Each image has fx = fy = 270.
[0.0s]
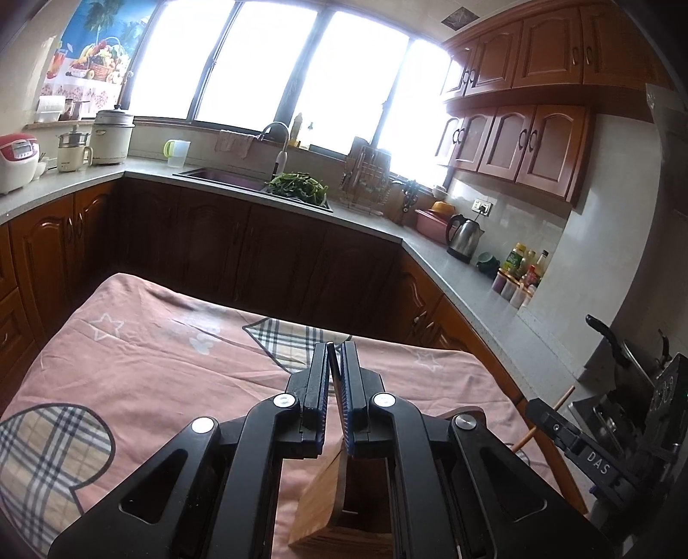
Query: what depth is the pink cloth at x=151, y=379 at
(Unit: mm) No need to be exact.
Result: 258mm
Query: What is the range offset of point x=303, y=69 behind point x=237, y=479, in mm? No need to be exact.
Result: 1351mm
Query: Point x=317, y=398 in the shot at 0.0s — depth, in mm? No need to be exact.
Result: 78mm
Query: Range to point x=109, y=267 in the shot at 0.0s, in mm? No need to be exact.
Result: 1030mm
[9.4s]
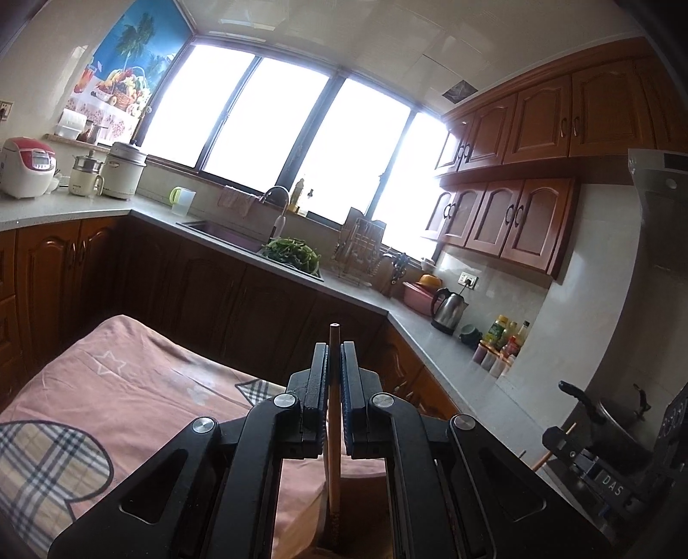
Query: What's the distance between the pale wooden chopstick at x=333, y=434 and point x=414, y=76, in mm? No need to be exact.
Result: 2045mm
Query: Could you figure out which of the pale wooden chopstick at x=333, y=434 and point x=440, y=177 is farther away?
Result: Point x=440, y=177
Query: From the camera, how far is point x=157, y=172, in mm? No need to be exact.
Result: 1504mm
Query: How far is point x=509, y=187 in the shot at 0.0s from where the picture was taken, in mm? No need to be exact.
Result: 1036mm
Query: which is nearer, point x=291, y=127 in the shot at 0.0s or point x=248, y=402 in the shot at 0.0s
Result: Point x=248, y=402 in the shot at 0.0s
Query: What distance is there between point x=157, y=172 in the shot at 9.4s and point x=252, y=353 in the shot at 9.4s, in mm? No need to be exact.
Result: 1457mm
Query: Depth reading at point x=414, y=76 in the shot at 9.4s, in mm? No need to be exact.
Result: 1369mm
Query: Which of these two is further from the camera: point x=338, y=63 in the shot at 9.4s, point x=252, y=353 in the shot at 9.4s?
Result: Point x=338, y=63 in the shot at 9.4s
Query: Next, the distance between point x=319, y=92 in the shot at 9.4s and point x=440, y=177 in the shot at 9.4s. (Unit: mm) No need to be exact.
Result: 1130mm
